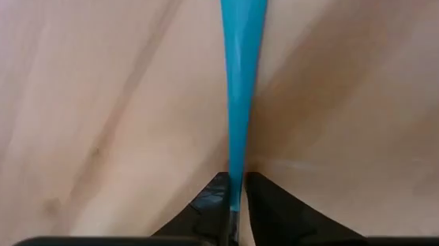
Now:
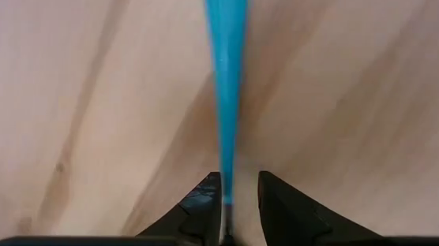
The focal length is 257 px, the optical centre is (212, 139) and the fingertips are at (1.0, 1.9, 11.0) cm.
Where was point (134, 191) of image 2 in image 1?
[169, 184]
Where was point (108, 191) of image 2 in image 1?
[142, 181]
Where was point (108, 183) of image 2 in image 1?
[143, 173]
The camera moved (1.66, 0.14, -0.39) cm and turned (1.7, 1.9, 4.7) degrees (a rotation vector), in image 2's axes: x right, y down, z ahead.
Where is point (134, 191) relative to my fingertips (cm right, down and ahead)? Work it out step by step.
Match in image 1: (169, 184)
Lens distortion: small
With the camera's turn undone = (169, 184) rotated by (-1.7, -1.9, -4.7) degrees = (164, 196)
Shift in x = 164 - 134 = 30 px
Pixels from centre = 164 - 212 = -48 px
Depth = (focal length * move right - pixels from centre * move ahead) / shift = (257 * 1.66 - (-48) * (-0.39)) / 30 = (426.62 - 18.72) / 30 = 407.9 / 30 = 13.6 cm
Right of the camera = (x - centre x) * depth / focal length = (134 - 212) * 13.6 / 257 = -4.1 cm
Down from the camera = (y - centre y) * depth / focal length = (191 - 139) * 13.6 / 257 = 2.8 cm
From the fingertips = (right, down, depth) - fingertips = (-4.1, 2.8, 13.6) - (1.0, 1.9, 11.0) = (-5.1, 0.9, 2.6) cm
Between the fingers? no
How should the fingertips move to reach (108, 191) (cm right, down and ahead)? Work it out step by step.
Match in image 1: (142, 181)
Lens distortion: small
With the camera's turn undone = (142, 181) rotated by (-1.7, -1.9, -4.7) degrees = (136, 195)
Shift in x = 136 - 108 = 28 px
Pixels from centre = 136 - 212 = -76 px
Depth = (focal length * move right - pixels from centre * move ahead) / shift = (257 * 1.66 - (-76) * (-0.39)) / 28 = (426.62 - 29.64) / 28 = 396.98 / 28 = 14.2 cm
Right of the camera = (x - centre x) * depth / focal length = (108 - 212) * 14.2 / 257 = -5.7 cm
Down from the camera = (y - centre y) * depth / focal length = (191 - 139) * 14.2 / 257 = 2.9 cm
From the fingertips = (right, down, depth) - fingertips = (-5.7, 2.9, 14.2) - (1.0, 1.9, 11.0) = (-6.7, 1.0, 3.2) cm
Between the fingers? no
